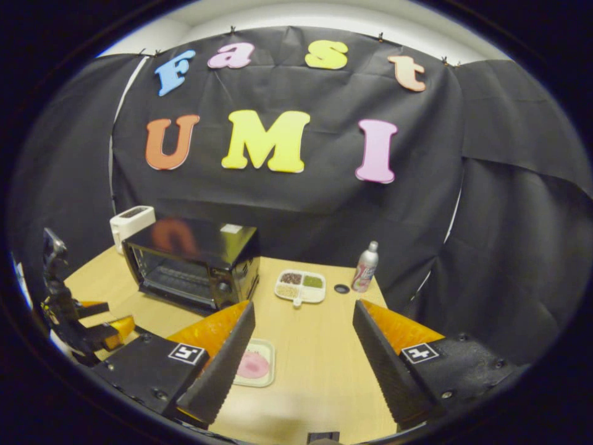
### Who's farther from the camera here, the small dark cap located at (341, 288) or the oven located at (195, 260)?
the small dark cap

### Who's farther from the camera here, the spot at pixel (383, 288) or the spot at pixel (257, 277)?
the spot at pixel (383, 288)

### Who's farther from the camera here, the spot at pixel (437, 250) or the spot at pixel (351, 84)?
the spot at pixel (437, 250)

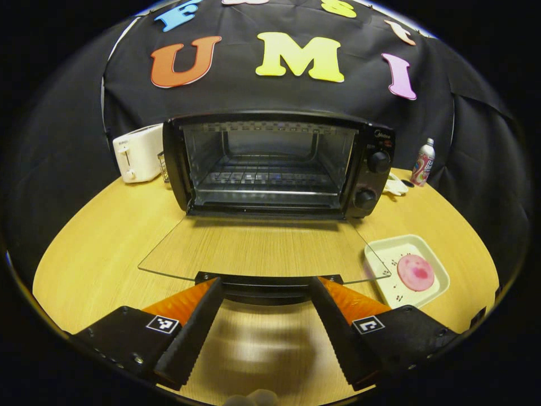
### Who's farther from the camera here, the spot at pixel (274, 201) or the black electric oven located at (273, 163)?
the black electric oven located at (273, 163)

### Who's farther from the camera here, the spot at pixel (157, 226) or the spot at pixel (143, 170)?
the spot at pixel (143, 170)

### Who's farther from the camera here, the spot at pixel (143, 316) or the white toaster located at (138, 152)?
the white toaster located at (138, 152)

